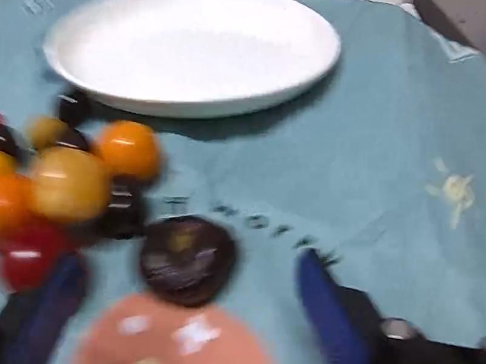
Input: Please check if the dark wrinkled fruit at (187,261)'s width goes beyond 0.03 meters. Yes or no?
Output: yes
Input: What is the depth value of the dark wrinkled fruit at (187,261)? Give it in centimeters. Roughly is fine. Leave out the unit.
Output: 16
